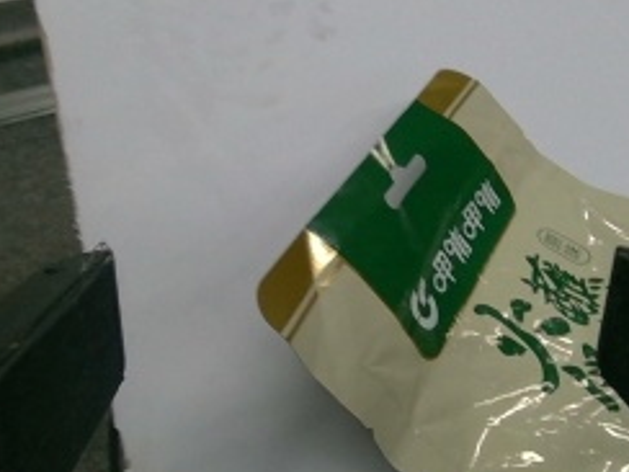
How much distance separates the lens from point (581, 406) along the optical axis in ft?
0.50

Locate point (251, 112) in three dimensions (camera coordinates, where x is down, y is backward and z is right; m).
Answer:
(-0.050, -0.226, -0.026)

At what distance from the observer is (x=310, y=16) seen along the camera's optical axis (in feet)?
0.88

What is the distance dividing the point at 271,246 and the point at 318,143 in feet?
0.17

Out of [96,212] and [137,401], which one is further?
[96,212]

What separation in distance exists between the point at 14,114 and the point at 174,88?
1097 millimetres

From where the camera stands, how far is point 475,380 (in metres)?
0.16

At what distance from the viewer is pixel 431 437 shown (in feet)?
0.47

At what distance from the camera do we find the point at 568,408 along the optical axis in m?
0.15

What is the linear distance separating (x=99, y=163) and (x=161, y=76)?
55 millimetres

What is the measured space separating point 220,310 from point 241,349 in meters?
0.01

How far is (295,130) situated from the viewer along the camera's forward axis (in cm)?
22.0

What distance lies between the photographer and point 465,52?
0.25 metres

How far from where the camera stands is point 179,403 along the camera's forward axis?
0.15 meters

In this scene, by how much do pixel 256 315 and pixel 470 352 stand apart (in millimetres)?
64

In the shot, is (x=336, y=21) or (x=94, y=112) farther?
(x=336, y=21)

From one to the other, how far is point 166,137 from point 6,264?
0.85m

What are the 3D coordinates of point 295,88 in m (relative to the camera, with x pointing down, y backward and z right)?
(-0.062, -0.236, -0.008)

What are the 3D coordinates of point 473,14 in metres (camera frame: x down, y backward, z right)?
(-0.108, -0.274, 0.077)

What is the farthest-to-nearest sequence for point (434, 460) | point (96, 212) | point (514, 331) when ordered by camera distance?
point (96, 212) > point (514, 331) > point (434, 460)

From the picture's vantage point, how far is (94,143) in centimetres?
21.3

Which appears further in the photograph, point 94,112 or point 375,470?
point 94,112

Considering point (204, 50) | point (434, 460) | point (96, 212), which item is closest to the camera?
point (434, 460)
